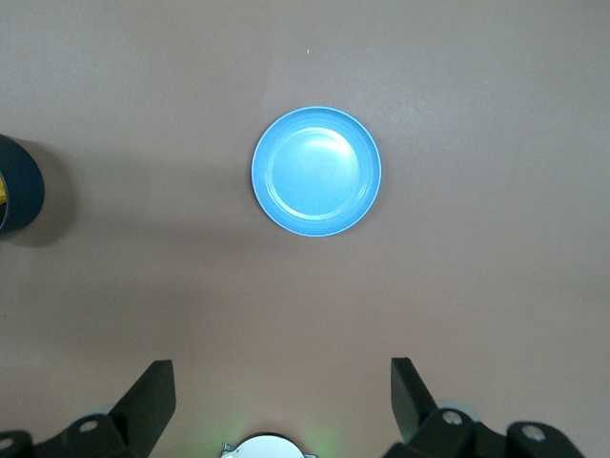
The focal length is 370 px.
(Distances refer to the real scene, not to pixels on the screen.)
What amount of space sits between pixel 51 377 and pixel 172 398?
692 millimetres

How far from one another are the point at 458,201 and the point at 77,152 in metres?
0.610

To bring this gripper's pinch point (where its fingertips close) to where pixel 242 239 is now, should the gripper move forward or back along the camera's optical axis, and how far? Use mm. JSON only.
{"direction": "forward", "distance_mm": 443}

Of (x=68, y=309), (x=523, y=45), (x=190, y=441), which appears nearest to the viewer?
(x=523, y=45)

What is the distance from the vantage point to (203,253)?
612 millimetres

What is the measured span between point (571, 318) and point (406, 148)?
0.422 m

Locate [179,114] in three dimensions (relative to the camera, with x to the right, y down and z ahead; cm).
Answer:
(-19.5, -17.8, 56.2)

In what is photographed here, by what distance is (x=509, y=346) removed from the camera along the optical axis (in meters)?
0.651

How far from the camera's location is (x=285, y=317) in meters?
0.638

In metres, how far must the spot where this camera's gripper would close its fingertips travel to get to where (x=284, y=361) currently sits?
0.524

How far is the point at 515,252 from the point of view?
61.2 cm

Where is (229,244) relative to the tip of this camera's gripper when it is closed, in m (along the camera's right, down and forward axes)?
(-0.117, -0.036, 0.445)

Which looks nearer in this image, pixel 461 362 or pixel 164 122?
pixel 164 122

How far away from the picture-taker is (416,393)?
118 millimetres

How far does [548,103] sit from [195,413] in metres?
0.796

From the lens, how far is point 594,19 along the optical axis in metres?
0.531

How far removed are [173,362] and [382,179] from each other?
0.483 metres

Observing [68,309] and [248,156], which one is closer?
[248,156]

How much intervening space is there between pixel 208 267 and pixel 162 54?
0.335 m

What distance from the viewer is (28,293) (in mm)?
629

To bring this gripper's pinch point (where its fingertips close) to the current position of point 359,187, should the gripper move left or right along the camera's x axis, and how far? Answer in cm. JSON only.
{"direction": "right", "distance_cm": 9.3}

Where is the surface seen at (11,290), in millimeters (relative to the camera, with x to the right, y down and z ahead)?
(-508, 103, 628)

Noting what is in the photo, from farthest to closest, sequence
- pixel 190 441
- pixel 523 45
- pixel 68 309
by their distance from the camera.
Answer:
1. pixel 190 441
2. pixel 68 309
3. pixel 523 45

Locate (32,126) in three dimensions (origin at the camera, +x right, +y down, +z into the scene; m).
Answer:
(-0.425, -0.161, 0.566)

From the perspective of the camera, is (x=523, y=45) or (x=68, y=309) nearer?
(x=523, y=45)

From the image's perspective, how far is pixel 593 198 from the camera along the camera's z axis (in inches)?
23.28

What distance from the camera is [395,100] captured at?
557 mm
